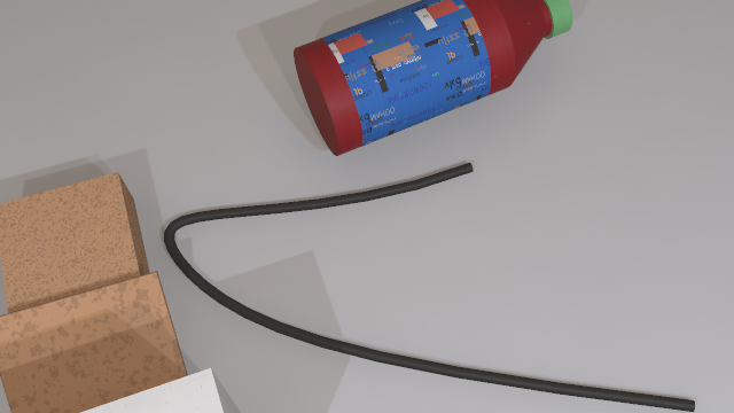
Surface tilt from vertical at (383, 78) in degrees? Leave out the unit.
57
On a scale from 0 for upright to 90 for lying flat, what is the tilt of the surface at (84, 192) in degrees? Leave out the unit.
90
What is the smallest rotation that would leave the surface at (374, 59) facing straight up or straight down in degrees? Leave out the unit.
12
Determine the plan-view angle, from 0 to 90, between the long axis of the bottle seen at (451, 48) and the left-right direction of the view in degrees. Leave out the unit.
24
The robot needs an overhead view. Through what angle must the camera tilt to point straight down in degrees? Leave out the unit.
25
